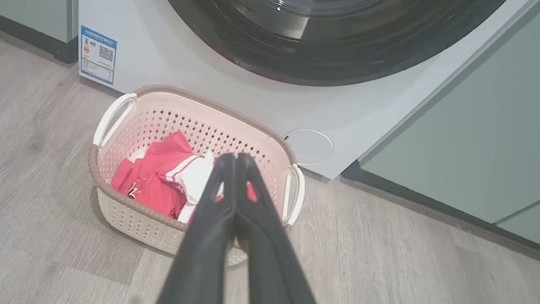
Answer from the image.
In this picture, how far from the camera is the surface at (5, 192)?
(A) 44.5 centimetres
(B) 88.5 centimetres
(A) 44.5 centimetres
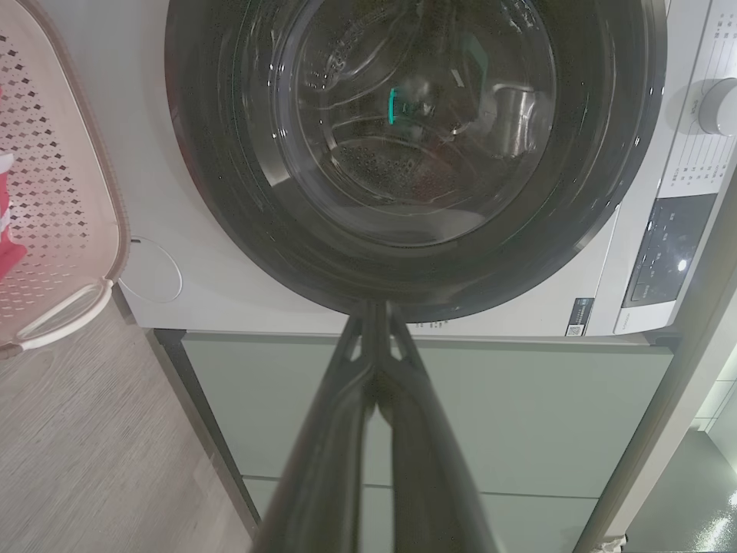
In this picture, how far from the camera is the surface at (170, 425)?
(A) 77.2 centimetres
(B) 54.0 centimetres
(A) 77.2 centimetres
